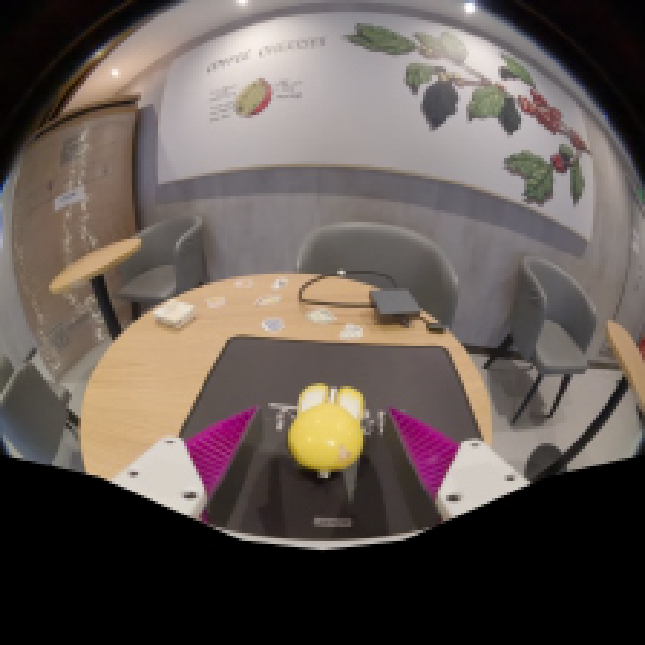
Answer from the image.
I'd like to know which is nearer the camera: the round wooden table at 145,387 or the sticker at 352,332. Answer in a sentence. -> Out of the round wooden table at 145,387 and the sticker at 352,332, closest to the camera is the round wooden table.
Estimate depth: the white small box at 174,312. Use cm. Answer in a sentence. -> The range from the camera to the white small box at 174,312 is 35.4 cm.
